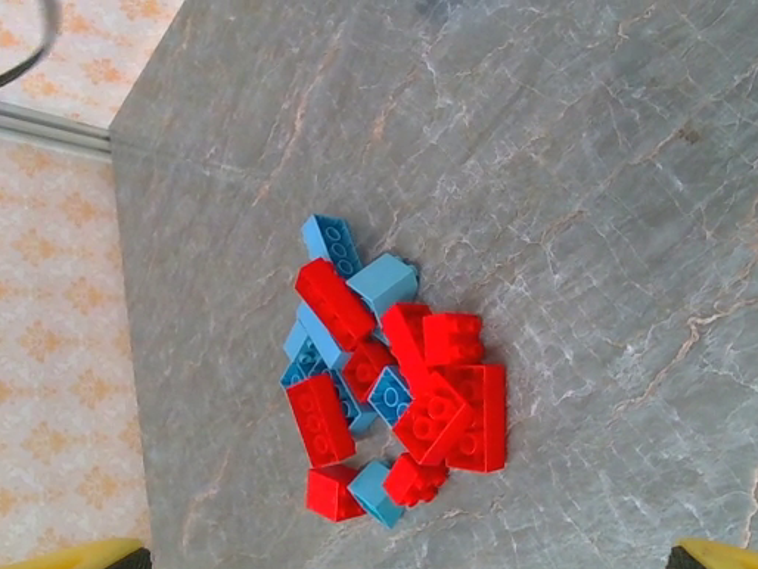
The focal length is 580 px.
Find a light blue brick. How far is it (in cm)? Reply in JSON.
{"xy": [366, 488], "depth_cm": 40.9}
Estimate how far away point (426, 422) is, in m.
0.346
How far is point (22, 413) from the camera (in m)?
0.766
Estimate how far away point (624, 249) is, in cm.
30.4
